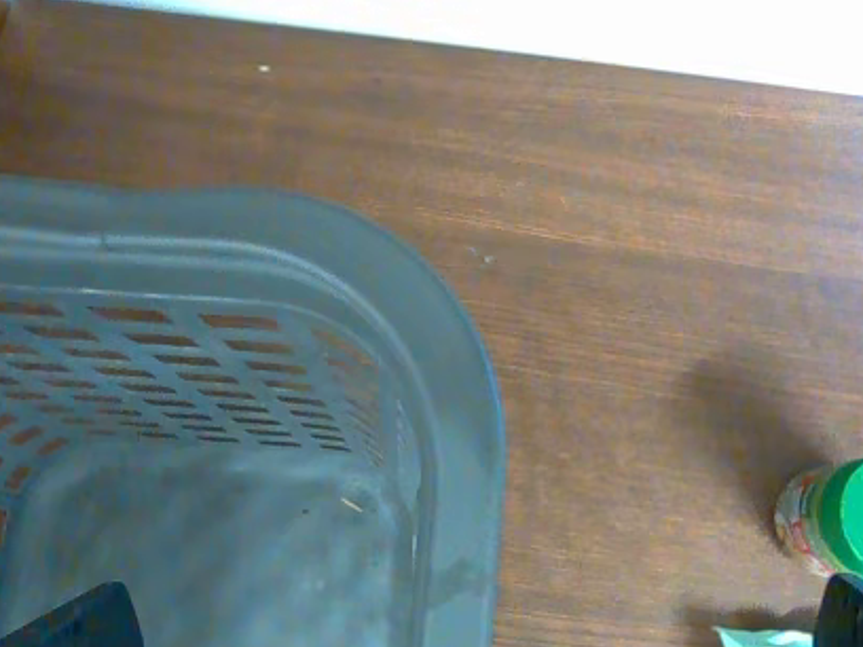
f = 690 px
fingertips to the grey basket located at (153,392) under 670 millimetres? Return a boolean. True
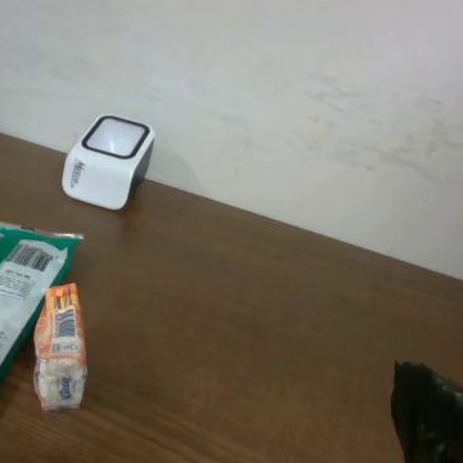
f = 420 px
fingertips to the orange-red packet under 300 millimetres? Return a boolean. True
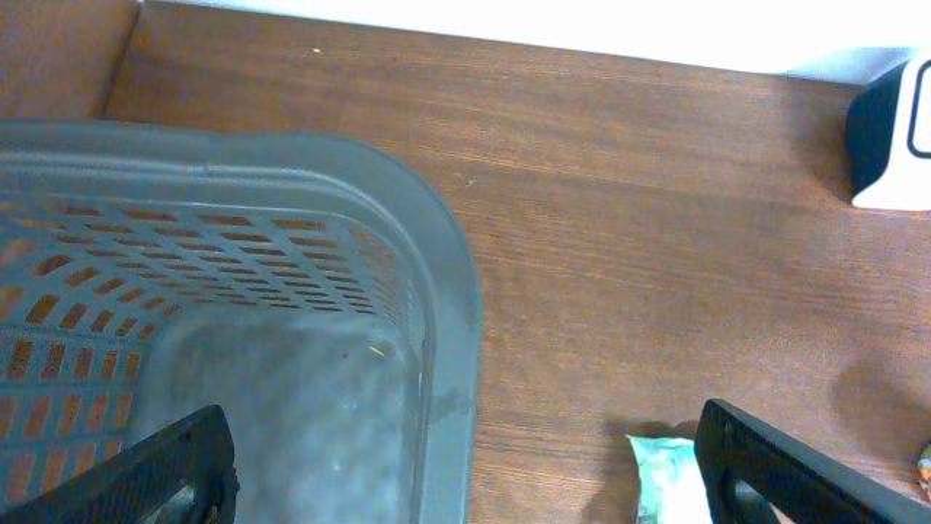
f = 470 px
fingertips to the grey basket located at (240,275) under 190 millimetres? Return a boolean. False
